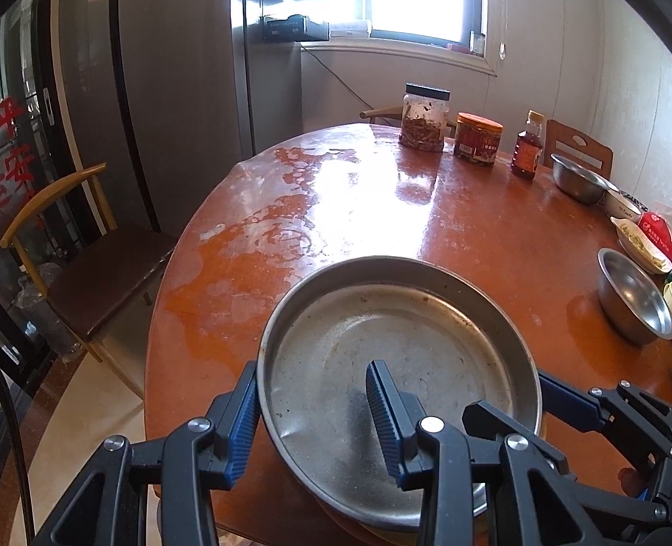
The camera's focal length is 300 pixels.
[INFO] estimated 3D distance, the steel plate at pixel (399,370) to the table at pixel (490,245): 231 mm
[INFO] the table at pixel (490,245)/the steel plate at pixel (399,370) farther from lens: The table
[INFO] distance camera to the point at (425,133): 535 mm
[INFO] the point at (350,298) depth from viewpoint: 161 mm
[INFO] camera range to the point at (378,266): 167 mm
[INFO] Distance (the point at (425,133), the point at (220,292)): 511 mm
